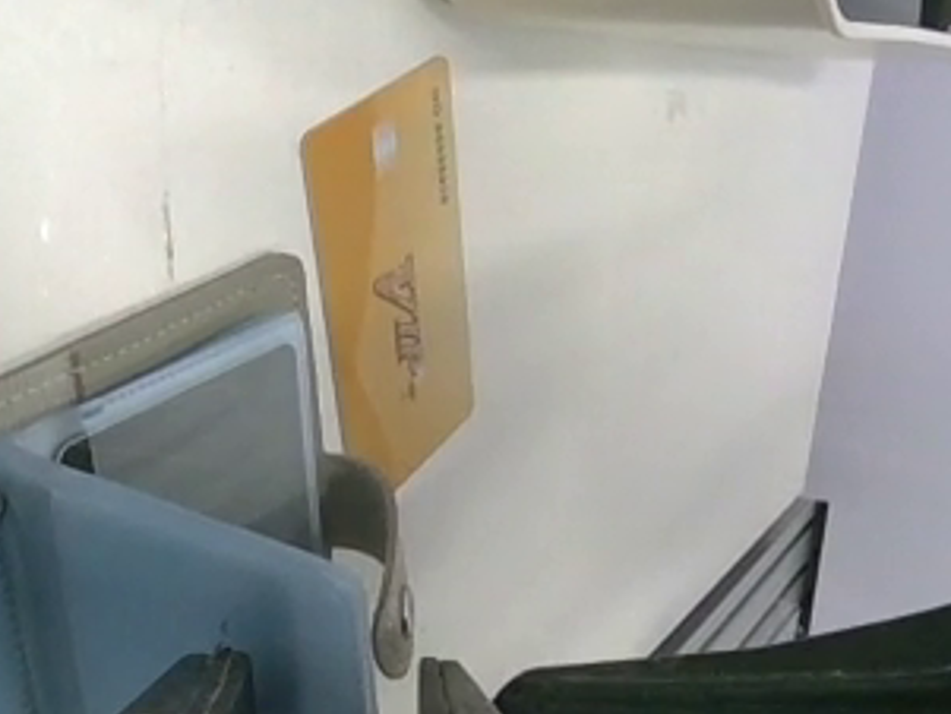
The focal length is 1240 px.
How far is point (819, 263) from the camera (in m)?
0.585
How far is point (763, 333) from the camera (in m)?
0.525
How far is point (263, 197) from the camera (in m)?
0.216
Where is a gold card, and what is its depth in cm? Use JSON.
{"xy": [380, 159], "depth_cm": 24.4}
